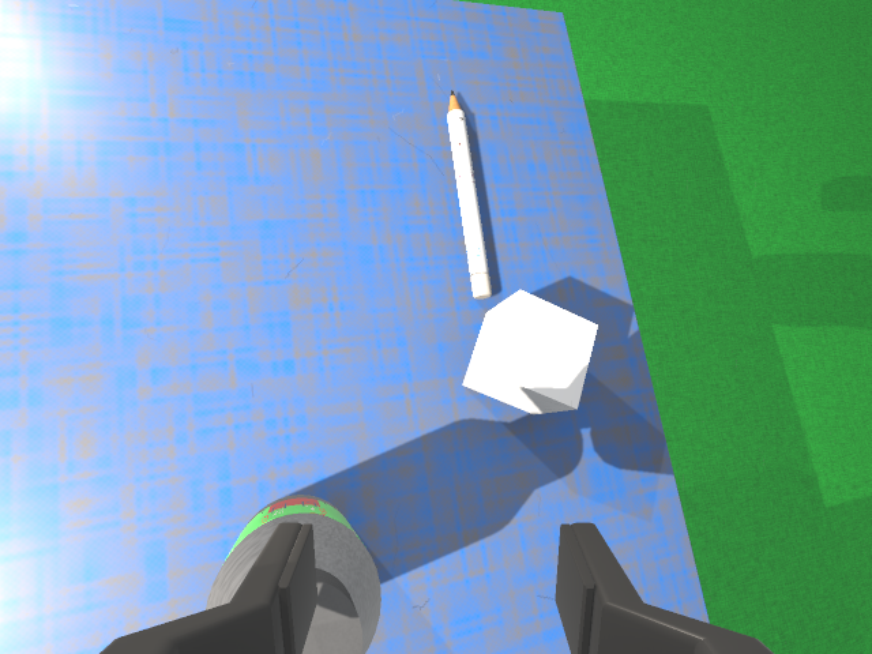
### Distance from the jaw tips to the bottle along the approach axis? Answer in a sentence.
The remaining forward travel before the fingers are even with the bottle is 20 millimetres.

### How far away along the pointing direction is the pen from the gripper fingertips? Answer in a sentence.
The forward offset of the pen from the gripper's fingertips along the gripper's pointing direction is 178 millimetres.

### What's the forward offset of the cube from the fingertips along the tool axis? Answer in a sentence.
The approach depth from the fingertips to the cube is about 113 millimetres.

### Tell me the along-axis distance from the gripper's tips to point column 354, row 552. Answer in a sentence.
Moving straight along its axis, the tool tip reaches the level of point column 354, row 552 after 32 millimetres.

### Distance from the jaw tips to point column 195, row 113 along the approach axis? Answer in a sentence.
The forward distance from the fingertips along the approach axis to point column 195, row 113 is 167 millimetres.

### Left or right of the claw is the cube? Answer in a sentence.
Horizontally, the cube is offset from the gripper to the right.

